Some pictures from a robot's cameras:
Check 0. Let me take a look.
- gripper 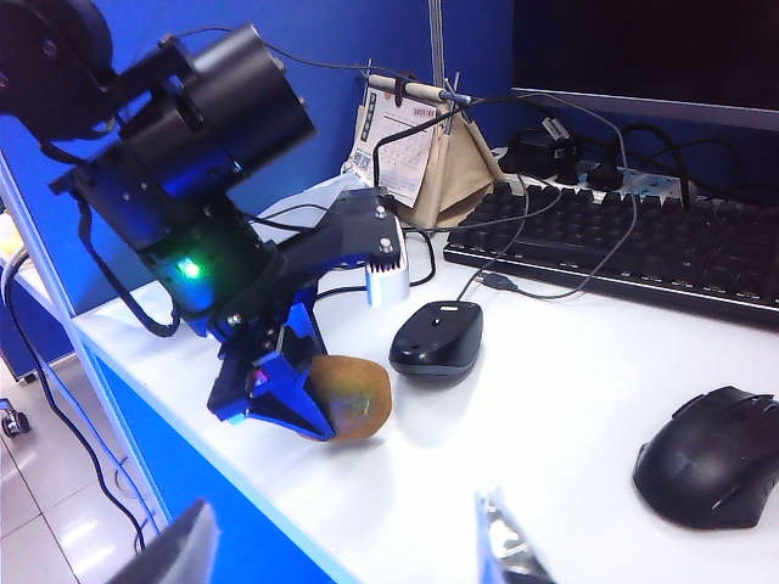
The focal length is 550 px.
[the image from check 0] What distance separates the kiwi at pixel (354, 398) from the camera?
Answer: ~337 mm.
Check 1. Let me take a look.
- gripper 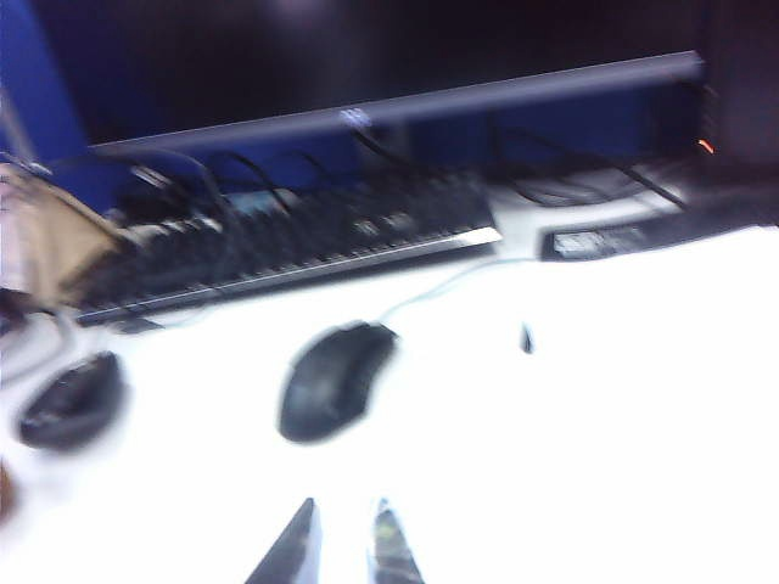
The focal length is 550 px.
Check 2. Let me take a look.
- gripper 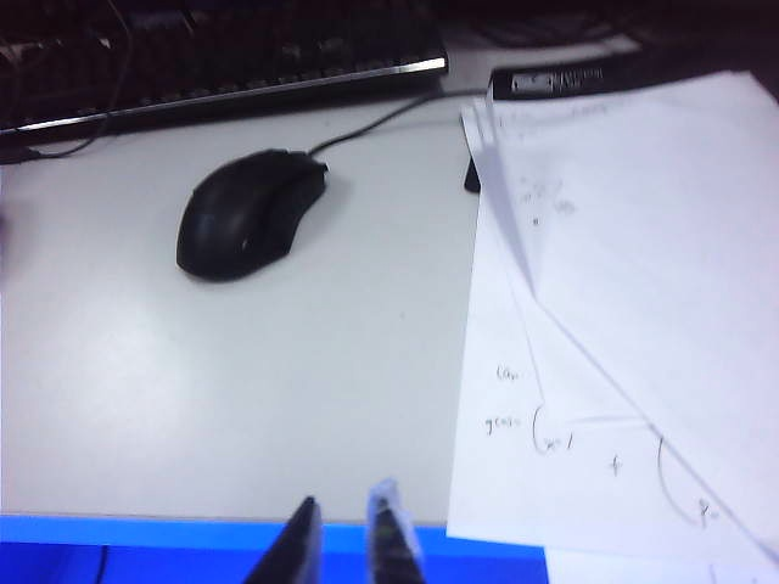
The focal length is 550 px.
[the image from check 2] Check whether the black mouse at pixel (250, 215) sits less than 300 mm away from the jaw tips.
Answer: Yes.
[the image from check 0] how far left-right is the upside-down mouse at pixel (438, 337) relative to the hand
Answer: Right: 34 mm.
